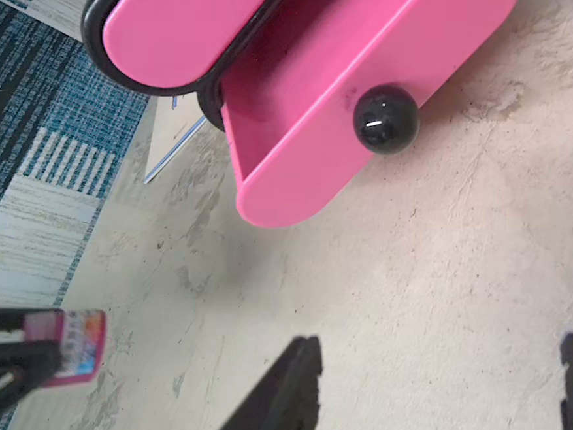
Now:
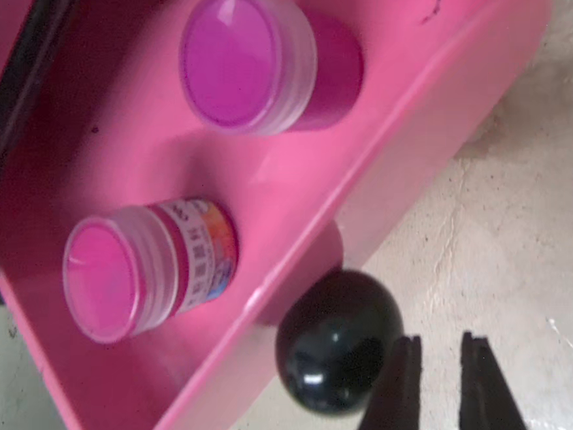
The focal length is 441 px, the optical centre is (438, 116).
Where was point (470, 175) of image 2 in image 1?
[494, 131]
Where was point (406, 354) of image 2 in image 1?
on the gripper
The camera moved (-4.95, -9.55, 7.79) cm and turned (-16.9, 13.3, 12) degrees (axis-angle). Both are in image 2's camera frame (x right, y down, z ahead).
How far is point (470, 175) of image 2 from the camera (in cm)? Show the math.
Same point in image 1: (494, 131)
Lens distortion: small
With the camera's turn undone = (494, 131) rotated by (16.9, -13.3, -12) degrees = (379, -3)
Shift in y = -3 - 175 = -178 px
Pixels from centre = -3 - 116 = -119 px
Depth = (focal length · move down - pixels from centre · move ahead) / shift = (441 · (-9.55) - (-119) · 7.79) / (-178) = (-4211.55 - (-927.01)) / (-178) = -3284.54 / (-178) = 18.5 cm
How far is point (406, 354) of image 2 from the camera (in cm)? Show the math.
Same point in image 1: it moves with the camera, so can't triangulate
Depth ≈ 8.6 cm
